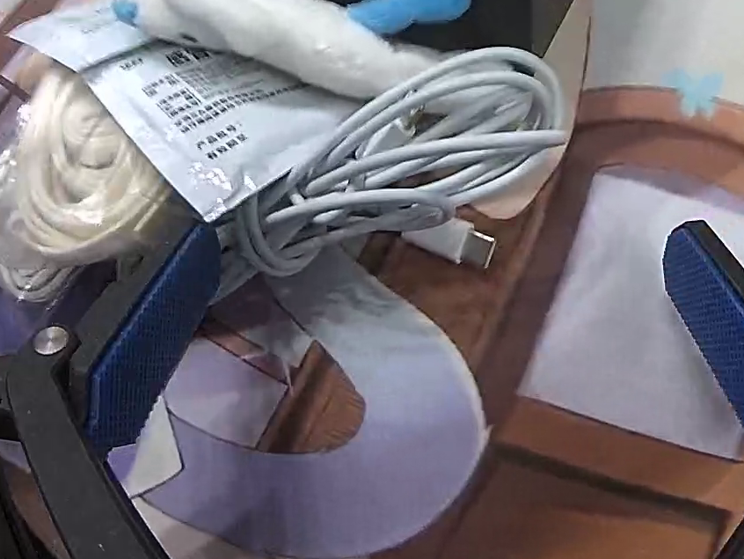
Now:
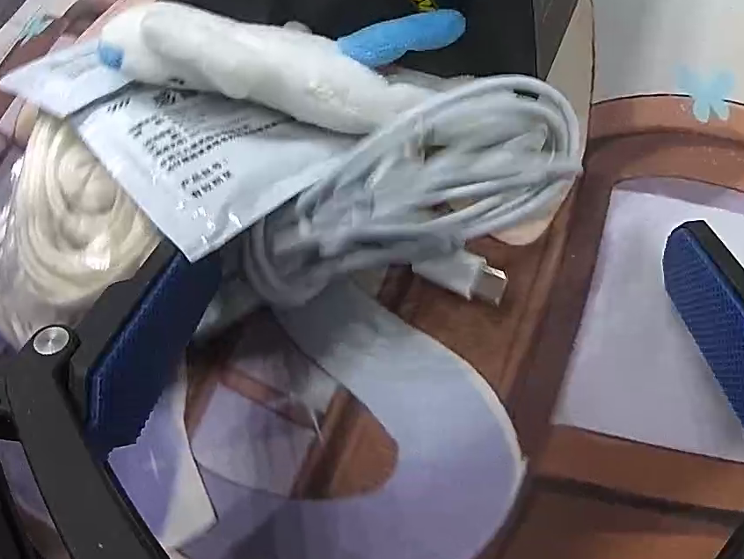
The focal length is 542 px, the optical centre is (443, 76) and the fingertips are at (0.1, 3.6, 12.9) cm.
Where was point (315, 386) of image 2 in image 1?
[291, 341]
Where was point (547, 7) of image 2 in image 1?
out of view
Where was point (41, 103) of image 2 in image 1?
[53, 56]
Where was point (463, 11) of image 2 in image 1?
out of view
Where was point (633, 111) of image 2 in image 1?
[622, 101]
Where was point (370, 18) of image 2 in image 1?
out of view
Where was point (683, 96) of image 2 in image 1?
[672, 90]
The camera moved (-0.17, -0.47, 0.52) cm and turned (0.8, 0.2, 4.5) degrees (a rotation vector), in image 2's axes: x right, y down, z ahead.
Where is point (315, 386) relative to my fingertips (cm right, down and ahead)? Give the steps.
Same point in image 1: (291, 341)
Lens distortion: too large to triangulate
Depth by eye ≈ 11.4 cm
Right of the camera ≈ -3.1 cm
Down from the camera ≈ 7.5 cm
Offset = (right, down, depth) - fingertips = (-3.1, 7.5, 11.4) - (0.1, 3.6, 12.9) = (-3.2, 3.9, -1.5) cm
If I closed now, would that point be between the fingertips? no
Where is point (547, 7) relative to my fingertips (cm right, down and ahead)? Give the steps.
Same point in image 1: out of view, so can't triangulate
Depth by eye ≈ 14.0 cm
Right of the camera = (x - centre x) · depth / focal length = (547 - 443) · 14.0 / 542 = 2.7 cm
Down from the camera = (y - centre y) · depth / focal length = (7 - 76) · 14.0 / 542 = -1.8 cm
Offset = (right, down, depth) - fingertips = (2.7, -1.8, 14.0) - (0.1, 3.6, 12.9) = (2.6, -5.4, 1.1) cm
If I closed now, would that point be between the fingertips? no
